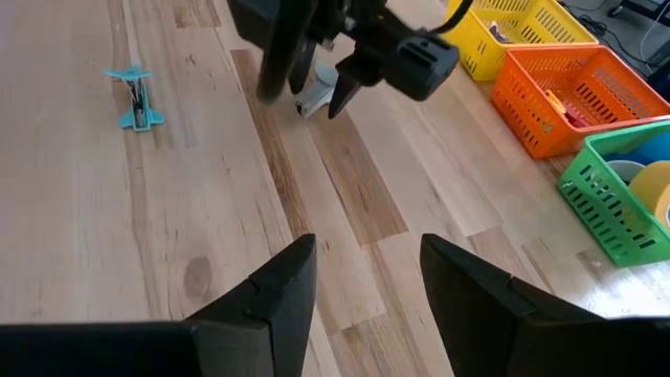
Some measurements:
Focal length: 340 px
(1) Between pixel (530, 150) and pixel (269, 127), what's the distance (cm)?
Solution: I get 25.7 cm.
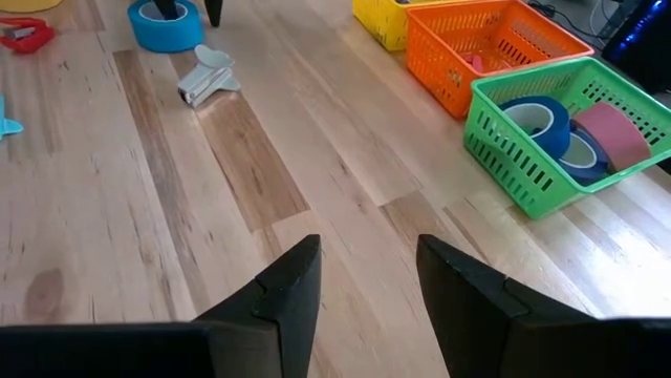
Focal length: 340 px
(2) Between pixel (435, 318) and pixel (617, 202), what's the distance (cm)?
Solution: I get 28.4 cm.
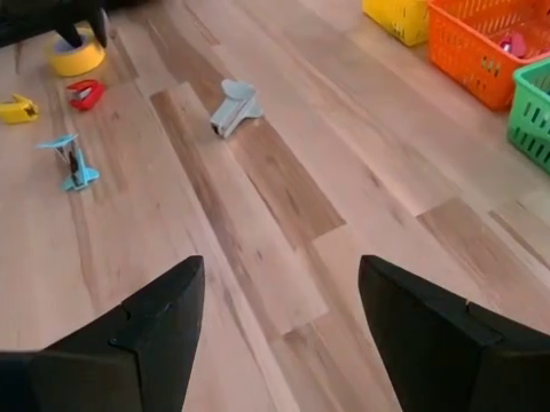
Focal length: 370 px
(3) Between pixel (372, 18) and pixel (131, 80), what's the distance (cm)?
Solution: I get 28.0 cm.
